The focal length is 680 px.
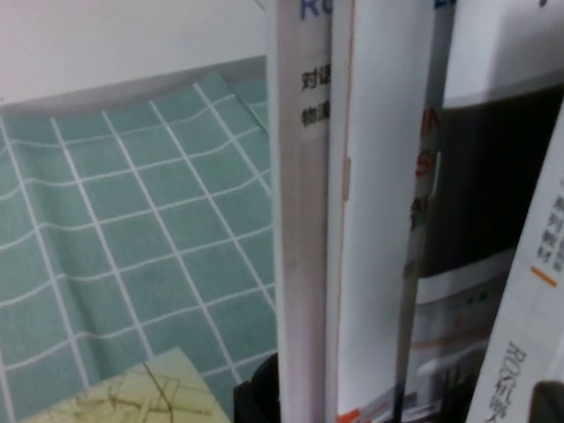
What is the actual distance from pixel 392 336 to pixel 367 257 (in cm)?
3.4

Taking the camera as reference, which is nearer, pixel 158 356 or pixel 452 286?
pixel 452 286

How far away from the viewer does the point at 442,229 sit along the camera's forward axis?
171 mm

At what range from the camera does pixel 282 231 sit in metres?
0.184

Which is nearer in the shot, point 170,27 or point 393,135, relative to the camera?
point 393,135

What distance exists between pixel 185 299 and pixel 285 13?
25.9 centimetres

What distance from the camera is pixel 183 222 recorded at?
430 mm

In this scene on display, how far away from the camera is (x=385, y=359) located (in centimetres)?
20.1

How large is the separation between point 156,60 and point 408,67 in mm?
442

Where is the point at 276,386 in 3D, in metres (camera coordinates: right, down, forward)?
(-0.002, 0.064, 0.247)

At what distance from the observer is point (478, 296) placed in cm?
19.3

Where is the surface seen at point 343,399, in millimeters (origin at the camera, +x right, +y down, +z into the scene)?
(18, 57, 204)

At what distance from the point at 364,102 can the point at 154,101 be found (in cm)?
39.3

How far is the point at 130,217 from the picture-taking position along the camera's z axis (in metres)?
0.431

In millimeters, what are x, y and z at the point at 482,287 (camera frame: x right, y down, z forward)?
(56, 22, 191)

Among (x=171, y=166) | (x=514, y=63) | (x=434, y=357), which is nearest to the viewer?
(x=514, y=63)

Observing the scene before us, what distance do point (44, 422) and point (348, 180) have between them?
14.8cm

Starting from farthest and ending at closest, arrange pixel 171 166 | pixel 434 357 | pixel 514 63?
1. pixel 171 166
2. pixel 434 357
3. pixel 514 63

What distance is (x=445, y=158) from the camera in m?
0.156

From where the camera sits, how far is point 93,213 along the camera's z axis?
43.2 centimetres

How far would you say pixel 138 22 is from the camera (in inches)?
23.78

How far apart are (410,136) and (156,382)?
14.2cm

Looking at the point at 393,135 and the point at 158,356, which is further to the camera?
the point at 158,356
